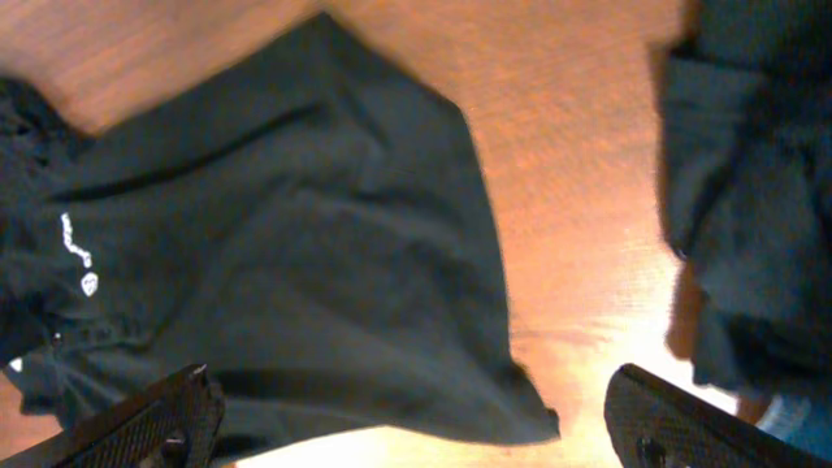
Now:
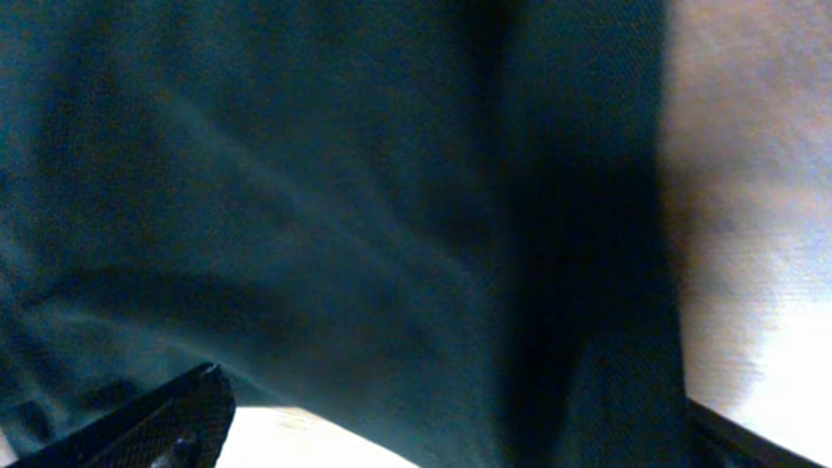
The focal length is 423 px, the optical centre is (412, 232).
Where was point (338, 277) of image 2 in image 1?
[393, 368]
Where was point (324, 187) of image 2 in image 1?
[389, 335]
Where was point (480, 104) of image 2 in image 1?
[453, 312]
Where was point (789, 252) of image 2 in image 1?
[542, 354]
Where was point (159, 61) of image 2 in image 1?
[289, 274]
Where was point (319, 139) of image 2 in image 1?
[386, 317]
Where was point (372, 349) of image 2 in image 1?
[410, 395]
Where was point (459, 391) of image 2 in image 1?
[450, 407]
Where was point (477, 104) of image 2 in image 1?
[452, 312]
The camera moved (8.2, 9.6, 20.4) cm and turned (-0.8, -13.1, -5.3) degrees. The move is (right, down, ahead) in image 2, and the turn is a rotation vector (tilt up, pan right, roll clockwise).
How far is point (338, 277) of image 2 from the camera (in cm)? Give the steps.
In image 1: (393, 368)
Lens distortion: small
Without the rotation = (393, 368) rotated by (0.8, 13.1, 5.3) degrees = (478, 365)
Parallax in x = 478 - 338 = 140 px
Pixels from centre = 478 - 412 = 66 px
Depth = (focal length · move right - pixels from centre · move ahead) / parallax = (423 · 8.2 - 66 · 20.4) / 140 = (3468.6 - 1346.4) / 140 = 2122.2 / 140 = 15.2 cm
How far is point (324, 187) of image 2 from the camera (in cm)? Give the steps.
In image 1: (389, 335)
Lens distortion: small
Without the rotation = (389, 335) rotated by (0.8, 13.1, 5.3) degrees = (477, 332)
Parallax in x = 477 - 324 = 153 px
Pixels from centre = 477 - 412 = 65 px
Depth = (focal length · move right - pixels from centre · move ahead) / parallax = (423 · 8.2 - 65 · 20.4) / 153 = (3468.6 - 1326) / 153 = 2142.6 / 153 = 14.0 cm
